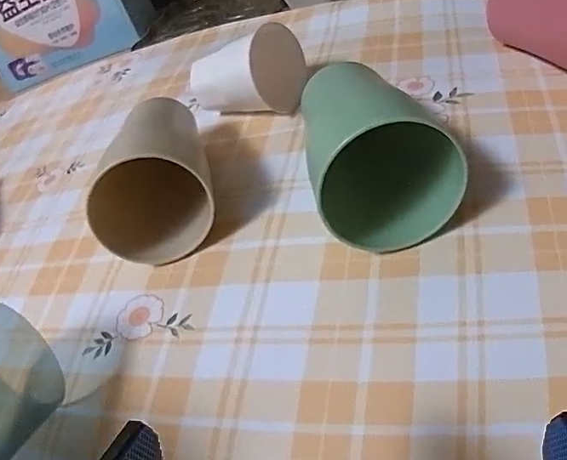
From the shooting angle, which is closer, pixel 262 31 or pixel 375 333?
pixel 375 333

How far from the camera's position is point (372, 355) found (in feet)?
0.729

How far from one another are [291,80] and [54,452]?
0.938 ft

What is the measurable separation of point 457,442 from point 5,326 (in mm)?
207

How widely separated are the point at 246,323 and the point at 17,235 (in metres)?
0.247

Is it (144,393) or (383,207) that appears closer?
(144,393)

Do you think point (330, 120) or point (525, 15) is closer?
point (330, 120)

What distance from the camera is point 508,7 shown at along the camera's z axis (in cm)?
32.2

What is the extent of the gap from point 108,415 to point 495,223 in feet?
0.718

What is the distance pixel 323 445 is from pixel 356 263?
9.5 centimetres

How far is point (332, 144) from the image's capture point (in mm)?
224

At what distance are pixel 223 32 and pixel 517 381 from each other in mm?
460

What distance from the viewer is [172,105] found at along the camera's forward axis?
33.6cm

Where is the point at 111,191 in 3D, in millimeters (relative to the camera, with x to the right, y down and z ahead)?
(-98, -23, 291)

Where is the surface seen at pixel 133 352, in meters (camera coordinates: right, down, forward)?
(-0.081, 0.063, 0.268)

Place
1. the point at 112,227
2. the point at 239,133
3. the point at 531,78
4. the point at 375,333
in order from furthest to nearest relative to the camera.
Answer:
1. the point at 239,133
2. the point at 531,78
3. the point at 112,227
4. the point at 375,333

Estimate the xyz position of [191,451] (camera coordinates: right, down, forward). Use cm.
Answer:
(-4.3, 9.7, 21.8)

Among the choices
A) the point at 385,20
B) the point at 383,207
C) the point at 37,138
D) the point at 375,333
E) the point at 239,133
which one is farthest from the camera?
the point at 37,138

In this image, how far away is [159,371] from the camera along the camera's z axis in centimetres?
25.4

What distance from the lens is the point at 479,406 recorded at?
0.190m

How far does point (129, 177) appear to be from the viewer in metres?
0.312

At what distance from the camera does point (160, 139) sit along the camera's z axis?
281 mm

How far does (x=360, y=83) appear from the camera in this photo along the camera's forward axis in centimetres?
26.1
